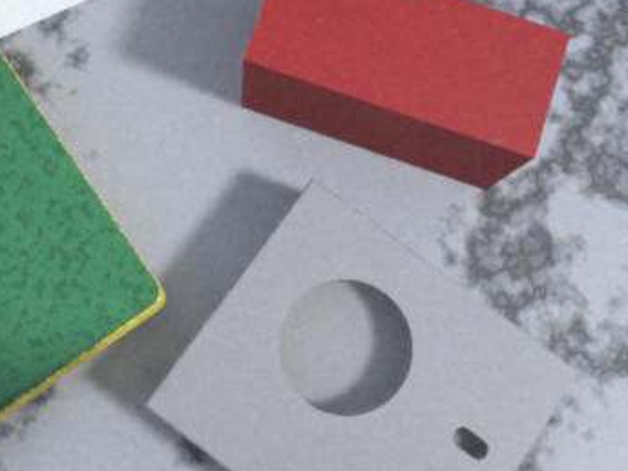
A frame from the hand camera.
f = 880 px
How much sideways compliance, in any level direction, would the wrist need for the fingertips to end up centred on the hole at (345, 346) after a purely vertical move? 0.03 m
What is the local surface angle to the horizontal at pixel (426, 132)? 89°
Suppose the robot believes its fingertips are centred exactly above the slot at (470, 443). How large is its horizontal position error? 0.05 m
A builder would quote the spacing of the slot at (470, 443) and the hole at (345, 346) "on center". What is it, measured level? 0.03 m
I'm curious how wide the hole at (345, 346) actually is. 0.03 m
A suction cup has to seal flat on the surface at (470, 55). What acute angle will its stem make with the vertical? 0°
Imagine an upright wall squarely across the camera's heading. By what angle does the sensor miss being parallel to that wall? 80°
